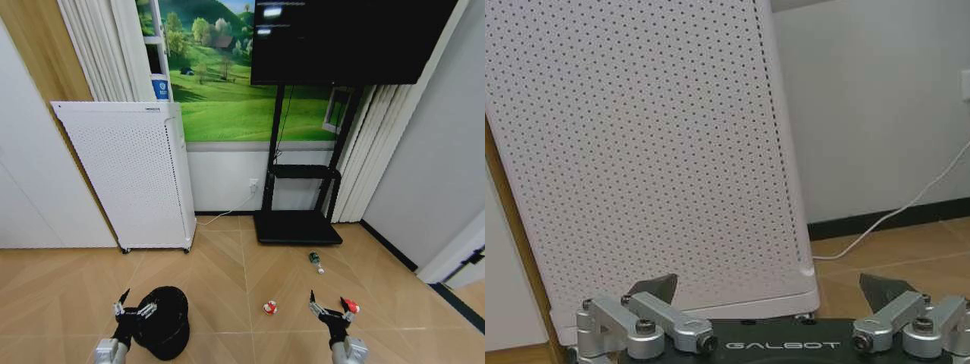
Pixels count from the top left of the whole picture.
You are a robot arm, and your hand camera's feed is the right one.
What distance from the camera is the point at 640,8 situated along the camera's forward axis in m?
0.707

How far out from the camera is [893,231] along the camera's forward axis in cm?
122.8

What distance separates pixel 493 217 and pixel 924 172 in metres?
1.110

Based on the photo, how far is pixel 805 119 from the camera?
1204 mm

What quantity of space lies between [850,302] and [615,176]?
57.4cm

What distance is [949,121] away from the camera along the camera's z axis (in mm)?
1162

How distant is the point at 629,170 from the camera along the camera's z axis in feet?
2.557

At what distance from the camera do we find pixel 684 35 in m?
0.709

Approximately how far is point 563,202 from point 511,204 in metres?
0.110

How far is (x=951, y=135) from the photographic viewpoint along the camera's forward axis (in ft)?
3.840

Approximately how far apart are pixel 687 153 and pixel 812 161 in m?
0.575

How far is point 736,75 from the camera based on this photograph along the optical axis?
2.349 feet

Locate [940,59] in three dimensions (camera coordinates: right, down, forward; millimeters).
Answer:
(596, -342, 1125)

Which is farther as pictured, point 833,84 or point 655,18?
point 833,84

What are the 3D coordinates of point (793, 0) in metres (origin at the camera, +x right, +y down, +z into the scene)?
(0.182, -0.496, 1.129)

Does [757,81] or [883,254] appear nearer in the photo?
[757,81]

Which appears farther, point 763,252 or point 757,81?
point 763,252

